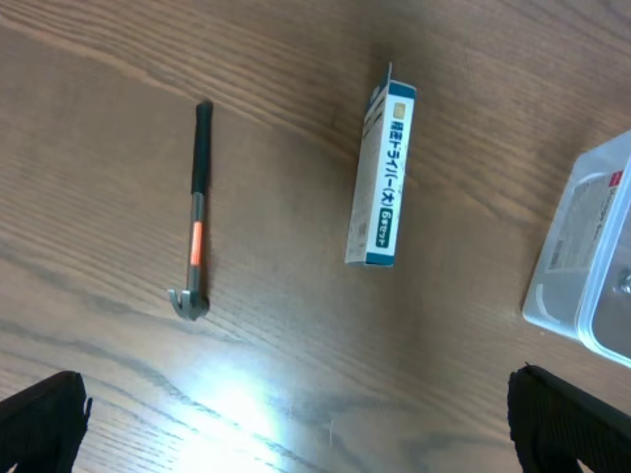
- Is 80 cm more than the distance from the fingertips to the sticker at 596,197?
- Yes.
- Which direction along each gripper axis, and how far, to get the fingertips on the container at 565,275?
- Right 20.7 cm, down 9.9 cm, forward 21.1 cm.
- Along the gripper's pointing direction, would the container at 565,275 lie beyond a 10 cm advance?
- Yes.
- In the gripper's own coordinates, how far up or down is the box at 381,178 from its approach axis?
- Down 2.4 cm.
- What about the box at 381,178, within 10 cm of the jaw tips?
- No.
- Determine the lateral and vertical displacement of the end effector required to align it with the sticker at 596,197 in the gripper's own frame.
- Right 23.3 cm, down 4.6 cm.
